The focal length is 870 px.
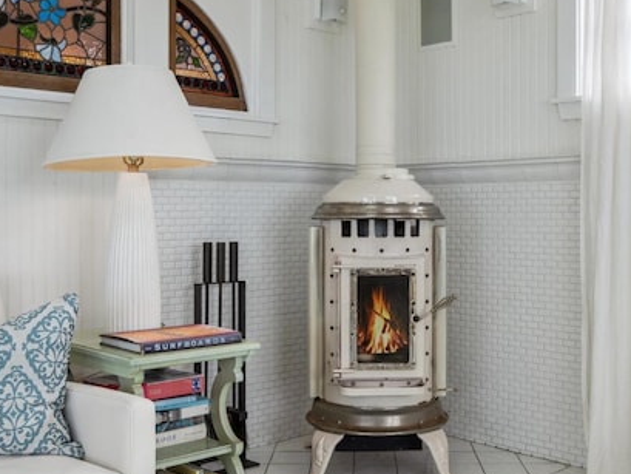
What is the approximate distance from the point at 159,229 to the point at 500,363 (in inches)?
65.0

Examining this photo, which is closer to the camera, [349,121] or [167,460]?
[167,460]

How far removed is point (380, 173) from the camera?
12.0ft

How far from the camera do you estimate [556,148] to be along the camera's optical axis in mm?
3740

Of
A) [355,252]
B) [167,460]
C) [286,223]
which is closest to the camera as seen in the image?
[167,460]

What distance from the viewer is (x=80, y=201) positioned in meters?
3.46

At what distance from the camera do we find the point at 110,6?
353 centimetres

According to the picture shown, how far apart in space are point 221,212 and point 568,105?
159 cm

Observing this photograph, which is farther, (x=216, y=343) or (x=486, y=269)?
(x=486, y=269)

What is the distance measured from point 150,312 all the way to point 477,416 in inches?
69.6

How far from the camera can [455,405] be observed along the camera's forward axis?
419 centimetres

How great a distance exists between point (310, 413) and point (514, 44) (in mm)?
1859

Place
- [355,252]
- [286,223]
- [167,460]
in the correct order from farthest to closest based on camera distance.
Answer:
[286,223], [355,252], [167,460]

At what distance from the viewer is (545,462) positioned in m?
3.77

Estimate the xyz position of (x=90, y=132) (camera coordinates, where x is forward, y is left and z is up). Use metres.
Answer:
(2.92, 0.74, 0.35)

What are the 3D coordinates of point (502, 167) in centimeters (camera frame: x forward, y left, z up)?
(391, -85, 32)

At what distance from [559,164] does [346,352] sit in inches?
48.5

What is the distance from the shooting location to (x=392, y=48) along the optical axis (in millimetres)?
3818

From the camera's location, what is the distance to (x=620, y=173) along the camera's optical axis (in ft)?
10.8

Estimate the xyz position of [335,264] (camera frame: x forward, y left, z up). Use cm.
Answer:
(348, -8, -11)

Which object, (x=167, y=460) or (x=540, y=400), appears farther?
(x=540, y=400)

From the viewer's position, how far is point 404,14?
4.38 meters

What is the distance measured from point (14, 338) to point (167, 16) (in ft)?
5.40
